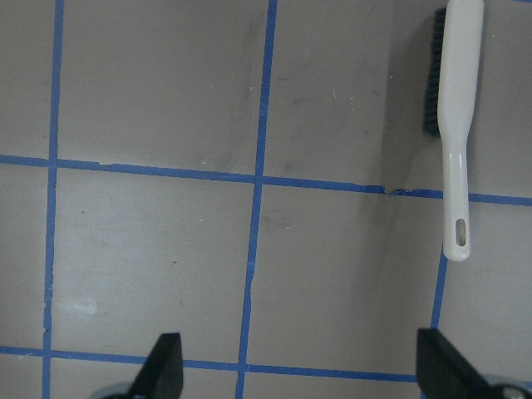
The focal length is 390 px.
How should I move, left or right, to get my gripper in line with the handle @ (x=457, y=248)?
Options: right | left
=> right
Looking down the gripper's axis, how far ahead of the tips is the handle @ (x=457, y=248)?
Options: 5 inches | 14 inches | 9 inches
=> 9 inches
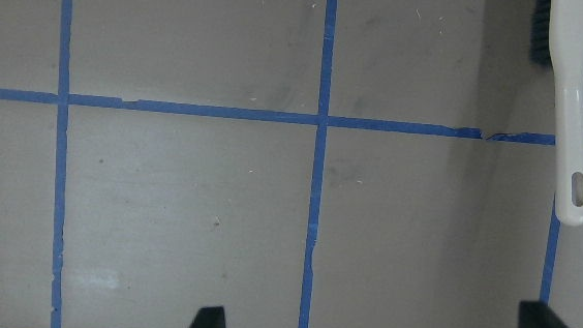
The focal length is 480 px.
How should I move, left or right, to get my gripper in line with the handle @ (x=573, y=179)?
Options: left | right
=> right
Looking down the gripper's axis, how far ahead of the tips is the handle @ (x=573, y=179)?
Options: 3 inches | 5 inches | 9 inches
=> 9 inches
